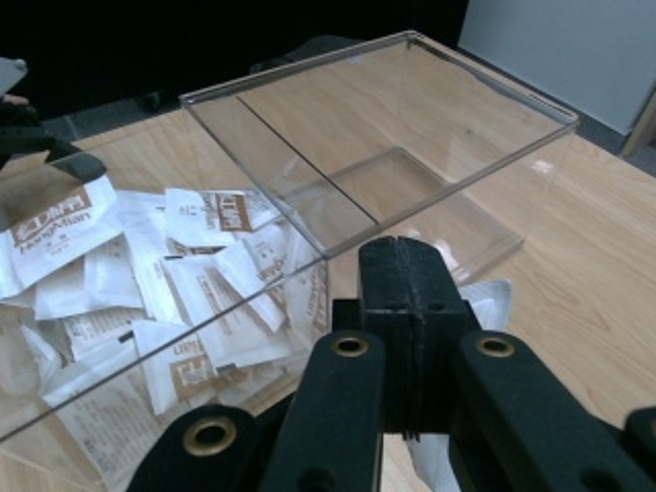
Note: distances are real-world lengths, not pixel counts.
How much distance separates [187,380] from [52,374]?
62 mm

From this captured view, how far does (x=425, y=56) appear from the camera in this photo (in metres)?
0.336

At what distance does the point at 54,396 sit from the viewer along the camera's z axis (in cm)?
20.8

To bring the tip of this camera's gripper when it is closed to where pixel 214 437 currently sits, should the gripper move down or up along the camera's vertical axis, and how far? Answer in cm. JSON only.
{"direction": "down", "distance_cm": 1.9}

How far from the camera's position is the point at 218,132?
9.67 inches

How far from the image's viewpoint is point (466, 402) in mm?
70

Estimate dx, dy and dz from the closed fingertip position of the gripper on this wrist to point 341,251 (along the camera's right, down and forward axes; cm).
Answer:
(-1.0, -0.4, 7.7)

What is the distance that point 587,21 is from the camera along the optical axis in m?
1.273

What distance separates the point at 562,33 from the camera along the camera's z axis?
1.348m

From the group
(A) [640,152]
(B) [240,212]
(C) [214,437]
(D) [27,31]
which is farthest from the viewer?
(A) [640,152]

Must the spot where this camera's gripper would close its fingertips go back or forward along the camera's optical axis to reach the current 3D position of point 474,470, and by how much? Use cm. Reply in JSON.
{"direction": "back", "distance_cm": 4.7}

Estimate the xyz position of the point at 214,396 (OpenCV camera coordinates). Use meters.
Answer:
(-0.057, 0.076, 0.228)

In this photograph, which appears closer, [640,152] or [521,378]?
[521,378]

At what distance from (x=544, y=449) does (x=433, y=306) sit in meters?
0.035

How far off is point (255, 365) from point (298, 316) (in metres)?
0.034

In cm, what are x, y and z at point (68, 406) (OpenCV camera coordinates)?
(-8.8, 5.5, 15.6)

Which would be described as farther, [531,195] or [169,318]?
[531,195]

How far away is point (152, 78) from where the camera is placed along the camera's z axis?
58.26 inches

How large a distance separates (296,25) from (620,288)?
1.560m

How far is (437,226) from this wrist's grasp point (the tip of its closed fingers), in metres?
0.125

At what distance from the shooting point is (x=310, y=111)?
1.101 ft

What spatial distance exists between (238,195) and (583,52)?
4.772ft

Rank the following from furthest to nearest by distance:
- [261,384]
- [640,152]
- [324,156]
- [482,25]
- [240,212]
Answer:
1. [482,25]
2. [640,152]
3. [324,156]
4. [240,212]
5. [261,384]

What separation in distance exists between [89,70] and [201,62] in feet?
1.133

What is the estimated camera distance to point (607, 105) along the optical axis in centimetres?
134.5

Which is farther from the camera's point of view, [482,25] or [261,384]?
[482,25]

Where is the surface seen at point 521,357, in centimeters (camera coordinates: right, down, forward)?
(2.9, 1.7, 6.6)
